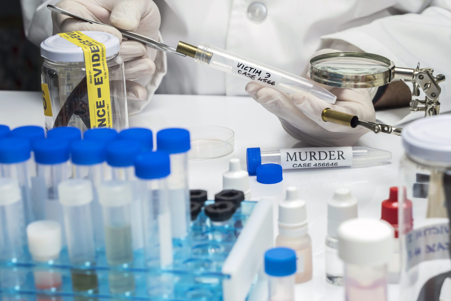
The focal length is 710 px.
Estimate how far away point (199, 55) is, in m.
0.56
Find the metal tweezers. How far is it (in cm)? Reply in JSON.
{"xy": [124, 32], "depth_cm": 59.6}
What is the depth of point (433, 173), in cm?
37.5
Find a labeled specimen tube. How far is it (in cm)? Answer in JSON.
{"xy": [254, 71], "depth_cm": 56.5}
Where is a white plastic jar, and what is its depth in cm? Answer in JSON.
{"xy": [75, 82], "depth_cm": 54.8}
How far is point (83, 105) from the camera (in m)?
0.54
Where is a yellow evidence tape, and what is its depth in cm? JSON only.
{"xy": [95, 78], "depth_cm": 52.3}
